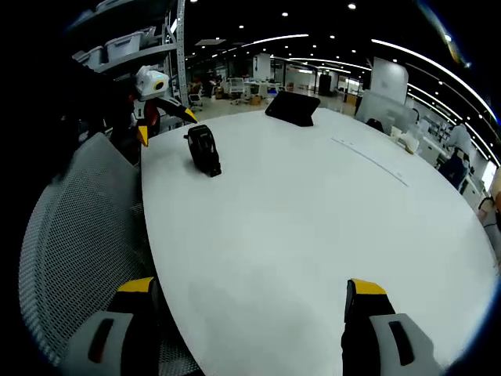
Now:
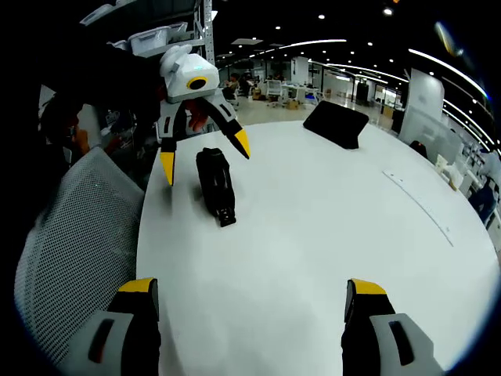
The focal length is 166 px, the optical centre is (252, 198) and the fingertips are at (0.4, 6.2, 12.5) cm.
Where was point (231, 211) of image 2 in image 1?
[218, 165]
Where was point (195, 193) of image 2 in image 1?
[186, 162]
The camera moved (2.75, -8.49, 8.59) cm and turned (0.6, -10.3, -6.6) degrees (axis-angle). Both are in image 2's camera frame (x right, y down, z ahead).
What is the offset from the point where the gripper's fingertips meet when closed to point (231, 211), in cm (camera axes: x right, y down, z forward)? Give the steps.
Match in image 1: (218, 165)
Lens distortion: small
Without the rotation = (218, 165) rotated by (-0.6, 10.3, 6.6) degrees = (252, 165)
Parallax in y = 165 − 211 = -46 px
Pixels from centre = 165 − 198 = -33 px
Depth = (focal length × move down − pixels from centre × move ahead) ÷ parallax = (166 × (-8.49) − (-33) × 8.59) ÷ (-46) = (-1409.34 − (-283.47)) ÷ (-46) = -1125.87 ÷ (-46) = 24.5 cm
Right of the camera = (x − centre x) × depth ÷ focal length = (231 − 252) × 24.5 ÷ 166 = -3.1 cm
Down from the camera = (y − centre y) × depth ÷ focal length = (211 − 198) × 24.5 ÷ 166 = 1.9 cm
From the fingertips = (right, down, depth) − fingertips = (-3.1, 1.9, 24.5) − (0.4, 6.2, 12.5) = (-3.5, -4.3, 12.0) cm
Between the fingers? no
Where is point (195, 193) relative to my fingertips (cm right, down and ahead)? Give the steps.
Match in image 1: (186, 162)
Lens distortion: too large to triangulate
Depth by eye ≈ 29.3 cm
Right of the camera ≈ -10.6 cm
Down from the camera ≈ -0.8 cm
From the fingertips = (right, down, depth) − fingertips = (-10.6, -0.8, 29.3) − (0.4, 6.2, 12.5) = (-11.0, -7.0, 16.8) cm
Between the fingers? no
